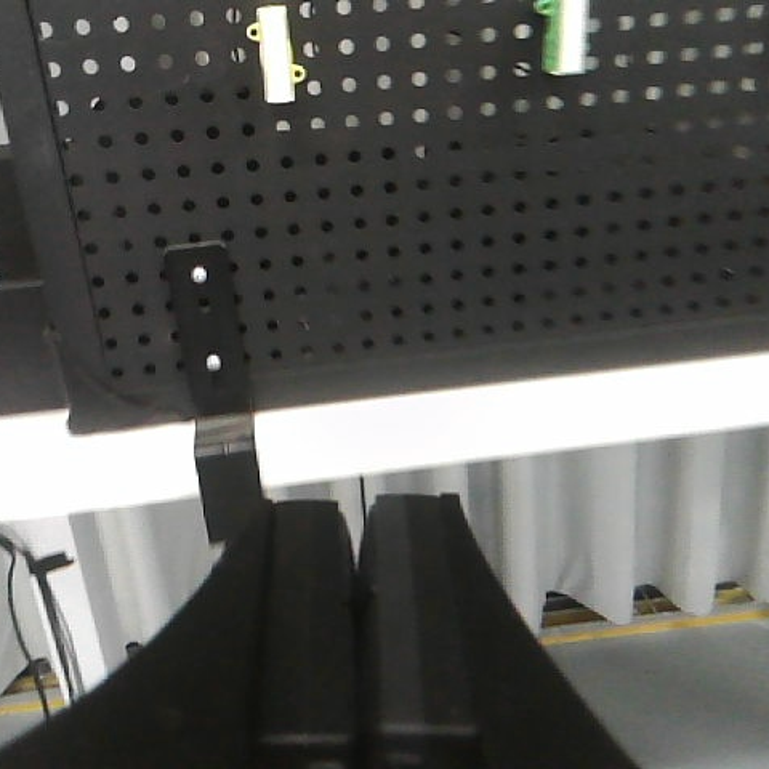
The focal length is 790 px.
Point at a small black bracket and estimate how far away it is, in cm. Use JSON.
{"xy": [201, 281], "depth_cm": 38.3}
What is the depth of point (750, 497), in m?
1.371
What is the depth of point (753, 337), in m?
0.434
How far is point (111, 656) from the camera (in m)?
0.778
